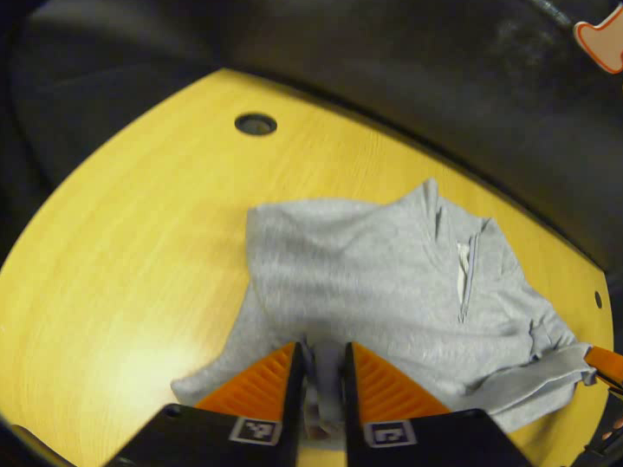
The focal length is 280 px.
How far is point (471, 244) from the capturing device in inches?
11.79

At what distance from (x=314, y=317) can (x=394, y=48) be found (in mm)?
315

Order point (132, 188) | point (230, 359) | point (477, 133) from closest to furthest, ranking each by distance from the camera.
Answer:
1. point (230, 359)
2. point (132, 188)
3. point (477, 133)

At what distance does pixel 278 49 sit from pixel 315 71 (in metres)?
0.06

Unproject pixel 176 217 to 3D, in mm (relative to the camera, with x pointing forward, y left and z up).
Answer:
(231, 123, 16)

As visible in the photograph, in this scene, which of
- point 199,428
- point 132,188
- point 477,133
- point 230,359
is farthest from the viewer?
point 477,133

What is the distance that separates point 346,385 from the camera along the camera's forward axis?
0.10 metres

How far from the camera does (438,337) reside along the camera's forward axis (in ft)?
0.69

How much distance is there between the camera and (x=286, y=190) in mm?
282

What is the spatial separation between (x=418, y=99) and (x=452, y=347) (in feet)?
1.03

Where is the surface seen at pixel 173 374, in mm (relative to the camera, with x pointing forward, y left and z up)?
(160, 103, -116)

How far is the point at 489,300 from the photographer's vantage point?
255 millimetres

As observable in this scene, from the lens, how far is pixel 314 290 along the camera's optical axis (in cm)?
21.9

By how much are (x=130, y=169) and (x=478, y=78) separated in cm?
40.1

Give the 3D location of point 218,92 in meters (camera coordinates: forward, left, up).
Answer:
(0.338, 0.138, 0.231)

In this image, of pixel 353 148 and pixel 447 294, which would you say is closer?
pixel 447 294

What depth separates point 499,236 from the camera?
0.30 m

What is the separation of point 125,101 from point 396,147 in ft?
1.43

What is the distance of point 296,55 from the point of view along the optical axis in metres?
0.28

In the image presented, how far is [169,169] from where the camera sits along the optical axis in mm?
254

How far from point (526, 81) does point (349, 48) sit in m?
0.22
